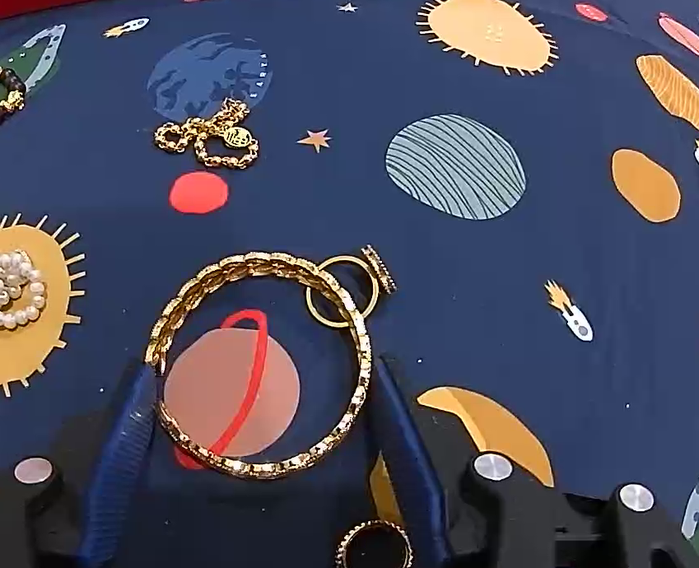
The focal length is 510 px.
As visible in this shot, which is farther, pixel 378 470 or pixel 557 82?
pixel 557 82

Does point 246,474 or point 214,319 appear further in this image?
point 214,319

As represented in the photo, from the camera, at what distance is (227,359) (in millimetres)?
130

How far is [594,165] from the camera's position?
17.7cm

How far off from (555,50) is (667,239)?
11.1 centimetres

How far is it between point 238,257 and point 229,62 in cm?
9.9

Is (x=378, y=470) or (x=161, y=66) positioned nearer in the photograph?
(x=378, y=470)

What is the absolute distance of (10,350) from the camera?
0.123m

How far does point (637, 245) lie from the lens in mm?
159

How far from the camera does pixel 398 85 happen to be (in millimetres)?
191

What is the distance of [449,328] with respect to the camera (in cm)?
14.0

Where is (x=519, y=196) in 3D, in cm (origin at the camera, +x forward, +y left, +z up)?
(16.6, -5.9, 2.9)

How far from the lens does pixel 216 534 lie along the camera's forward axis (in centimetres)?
10.6

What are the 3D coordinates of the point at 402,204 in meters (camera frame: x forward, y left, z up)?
(0.161, -0.017, 0.025)

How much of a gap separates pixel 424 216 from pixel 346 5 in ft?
0.430

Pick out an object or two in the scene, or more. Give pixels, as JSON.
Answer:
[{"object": "gold chain bracelet", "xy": [261, 363]}]

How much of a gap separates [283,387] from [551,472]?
7.4cm

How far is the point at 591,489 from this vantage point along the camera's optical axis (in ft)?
0.385
